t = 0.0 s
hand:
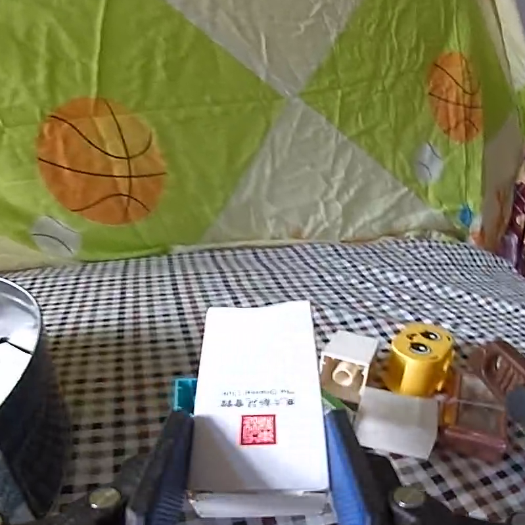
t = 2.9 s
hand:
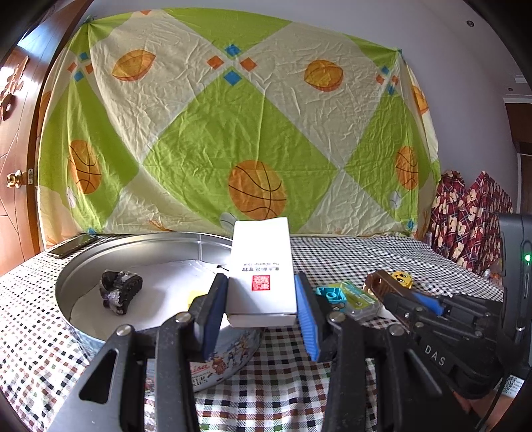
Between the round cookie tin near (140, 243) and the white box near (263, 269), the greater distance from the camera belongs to the round cookie tin.
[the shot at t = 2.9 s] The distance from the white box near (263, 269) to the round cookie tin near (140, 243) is 28.3 cm.
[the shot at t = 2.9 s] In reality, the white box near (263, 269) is 4.0 cm wide.
